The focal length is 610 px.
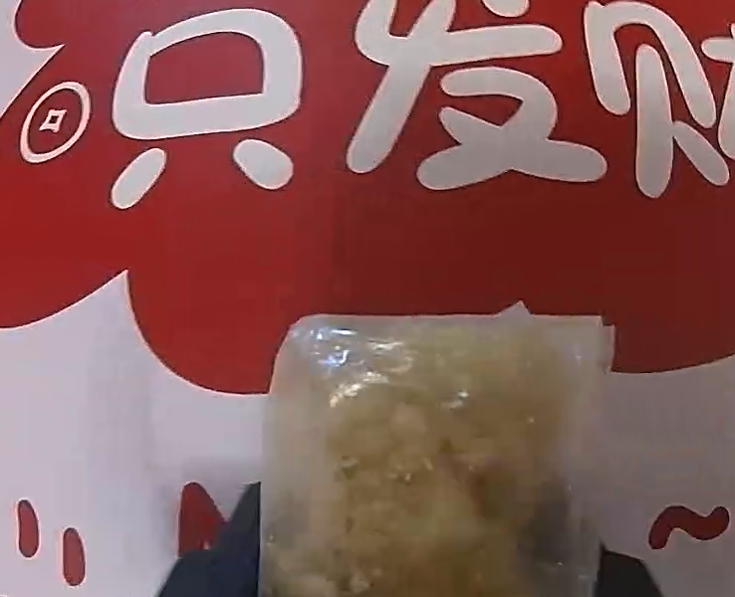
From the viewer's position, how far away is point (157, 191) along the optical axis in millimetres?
154

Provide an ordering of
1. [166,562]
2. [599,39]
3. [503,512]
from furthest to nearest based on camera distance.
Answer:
[599,39] → [166,562] → [503,512]

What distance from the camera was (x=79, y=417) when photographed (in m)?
0.134

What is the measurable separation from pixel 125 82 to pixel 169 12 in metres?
0.031

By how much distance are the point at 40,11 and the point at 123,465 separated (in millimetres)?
170

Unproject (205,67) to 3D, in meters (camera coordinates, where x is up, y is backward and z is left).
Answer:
(0.069, -0.168, 0.048)

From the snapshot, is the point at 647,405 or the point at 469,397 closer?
the point at 469,397

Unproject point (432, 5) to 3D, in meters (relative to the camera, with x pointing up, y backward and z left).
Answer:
(0.090, -0.172, -0.019)

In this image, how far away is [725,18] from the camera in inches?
6.67

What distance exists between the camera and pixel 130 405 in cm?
13.5

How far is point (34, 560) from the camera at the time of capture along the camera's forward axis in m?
0.123

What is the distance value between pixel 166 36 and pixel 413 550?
16.5 cm

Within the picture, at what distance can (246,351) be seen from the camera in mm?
138

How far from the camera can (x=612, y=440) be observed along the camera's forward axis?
12.6 centimetres

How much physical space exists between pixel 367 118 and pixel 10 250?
106 mm

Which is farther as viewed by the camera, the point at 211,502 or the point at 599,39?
the point at 599,39

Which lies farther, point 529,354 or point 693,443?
point 693,443

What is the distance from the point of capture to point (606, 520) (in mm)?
120

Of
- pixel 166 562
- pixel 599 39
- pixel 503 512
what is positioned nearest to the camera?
pixel 503 512

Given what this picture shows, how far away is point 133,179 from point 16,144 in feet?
0.164

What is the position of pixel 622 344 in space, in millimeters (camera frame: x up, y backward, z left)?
(-10, -133, -59)

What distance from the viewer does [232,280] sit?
5.67 inches
